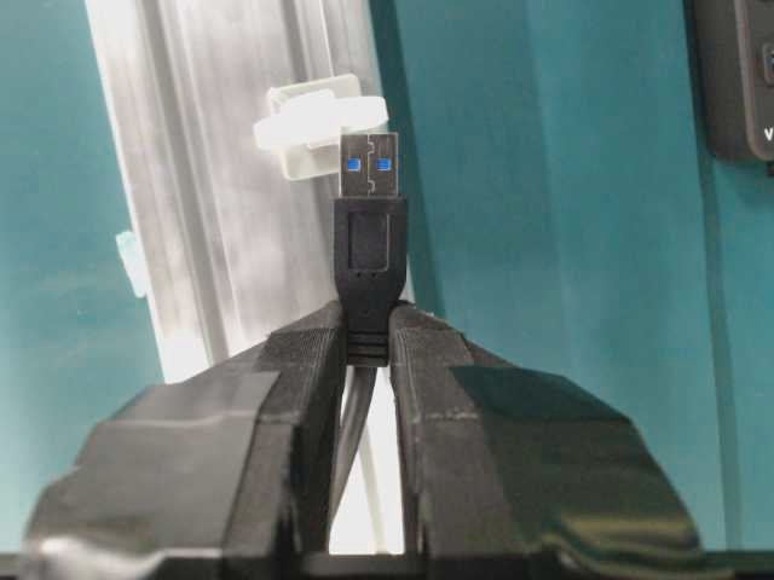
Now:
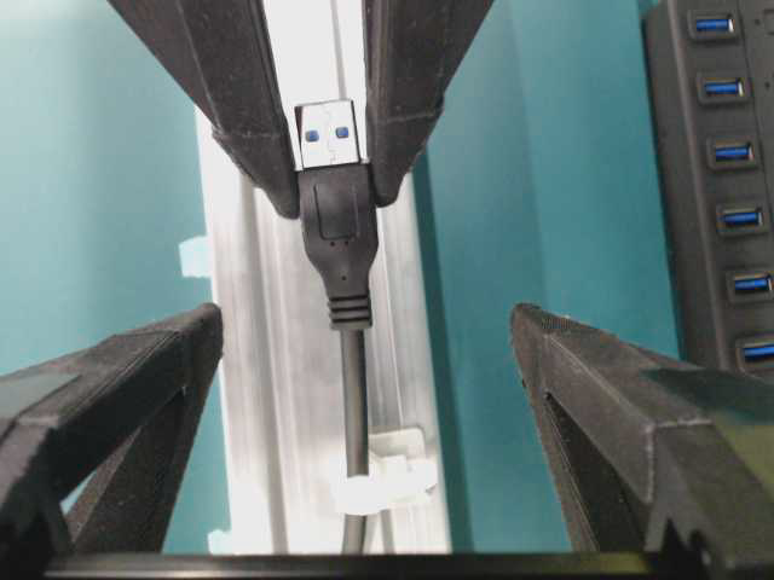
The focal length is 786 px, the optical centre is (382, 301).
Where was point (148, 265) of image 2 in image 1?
out of view
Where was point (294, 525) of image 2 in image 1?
[208, 211]
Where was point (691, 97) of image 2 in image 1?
out of view
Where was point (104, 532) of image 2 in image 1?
on the gripper
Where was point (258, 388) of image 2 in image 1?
[143, 37]
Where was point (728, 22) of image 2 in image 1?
out of view
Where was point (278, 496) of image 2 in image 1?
[185, 176]
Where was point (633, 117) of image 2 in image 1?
out of view
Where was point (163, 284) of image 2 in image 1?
out of view
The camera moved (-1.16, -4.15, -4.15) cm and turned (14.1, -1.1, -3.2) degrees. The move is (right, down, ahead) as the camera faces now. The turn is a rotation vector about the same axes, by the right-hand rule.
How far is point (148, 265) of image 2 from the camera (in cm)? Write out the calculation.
In image 1: out of view, so can't triangulate
Depth by eye ~ 24.5 cm
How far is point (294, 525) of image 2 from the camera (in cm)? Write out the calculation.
In image 1: (208, 211)
Lens distortion: small
Without the rotation = (208, 211) rotated by (-14.1, 1.1, 3.2) degrees = (224, 396)
Shift in y = 396 - 525 = -129 px
Pixels from centre = 396 - 301 = 95 px
Depth = (focal length * move down - pixels from centre * move ahead) / shift = (786 * (-4.15) - 95 * (-4.15)) / (-129) = (-3261.9 - (-394.25)) / (-129) = -2867.65 / (-129) = 22.2 cm
